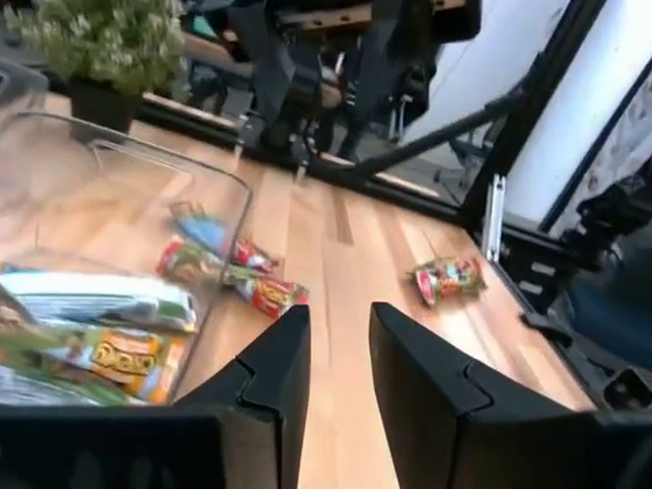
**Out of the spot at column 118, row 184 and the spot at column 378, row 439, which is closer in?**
spot at column 378, row 439

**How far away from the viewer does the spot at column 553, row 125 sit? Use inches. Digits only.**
130.1

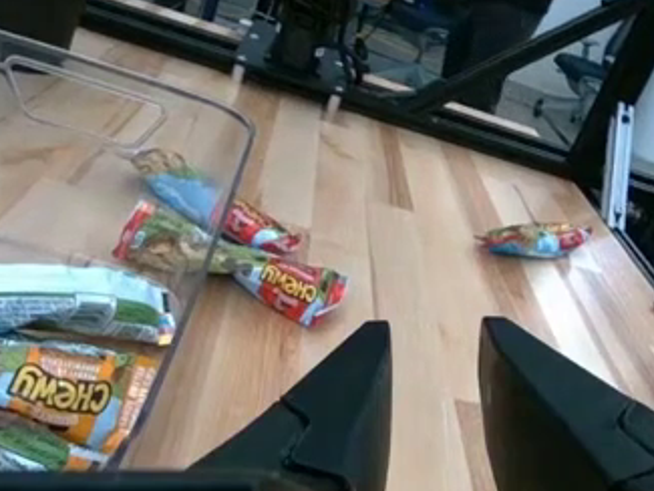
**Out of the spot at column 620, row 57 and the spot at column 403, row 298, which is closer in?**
spot at column 403, row 298

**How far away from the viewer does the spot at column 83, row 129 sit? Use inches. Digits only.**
20.4

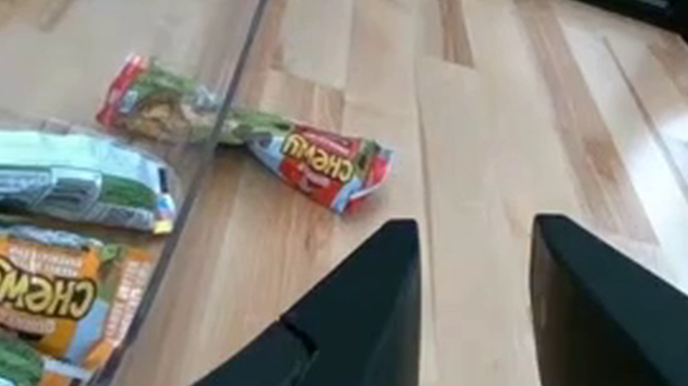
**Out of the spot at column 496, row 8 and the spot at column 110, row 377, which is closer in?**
spot at column 110, row 377

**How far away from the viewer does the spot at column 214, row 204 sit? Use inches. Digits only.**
14.4

